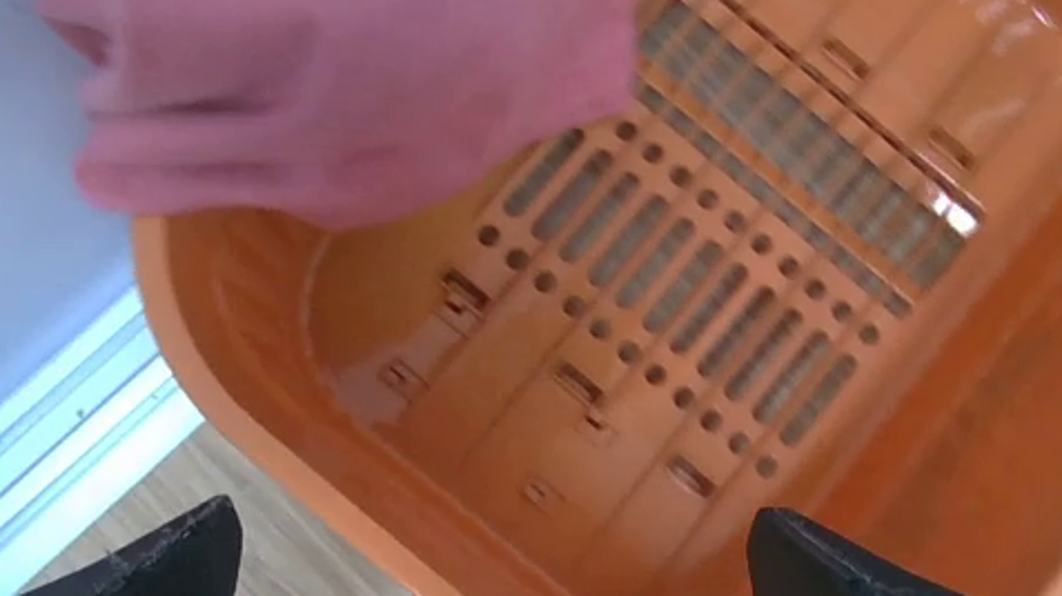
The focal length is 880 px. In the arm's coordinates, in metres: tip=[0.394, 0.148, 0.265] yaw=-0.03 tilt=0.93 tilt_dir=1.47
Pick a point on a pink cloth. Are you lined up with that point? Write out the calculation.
Pink cloth: at (312, 47)
Where the gripper would land if lowered vertically: (450, 488)
Error right in the image ~ -0.037 m
Error up in the image ~ 0.098 m
Image right, in the arm's axes = (cos(yaw), sin(yaw)) = (cos(-0.03), sin(-0.03)) = (1.000, -0.030)
Image up, in the arm's axes = (-sin(yaw), cos(yaw)) = (0.030, 1.000)
Move = error right * image right + error up * image up = -0.037 * (1.000, -0.030) + 0.098 * (0.030, 1.000) = (-0.034, 0.099) m
Goal = tip + move = (0.394, 0.148) + (-0.034, 0.099) = (0.360, 0.247) m
Distance to move = sqrt((-0.034)**2 + 0.099**2) = 0.105 m
Lined up (within 0.02 m)? 0.105 >= 0.02, so no
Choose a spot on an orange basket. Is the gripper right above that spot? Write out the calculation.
Orange basket: at (882, 274)
Where the gripper would land if lowered vertically: (450, 488)
Error right in the image ~ 0.195 m
Error up in the image ~ 0.097 m
Image right, in the arm's axes = (cos(yaw), sin(yaw)) = (cos(-0.03), sin(-0.03)) = (1.000, -0.030)
Image up, in the arm's axes = (-sin(yaw), cos(yaw)) = (0.030, 1.000)
Move = error right * image right + error up * image up = 0.195 * (1.000, -0.030) + 0.097 * (0.030, 1.000) = (0.198, 0.091) m
Goal = tip + move = (0.394, 0.148) + (0.198, 0.091) = (0.592, 0.239) m
Distance to move = sqrt(0.198**2 + 0.091**2) = 0.218 m
Lined up (within 0.02 m)? 0.218 >= 0.02, so no
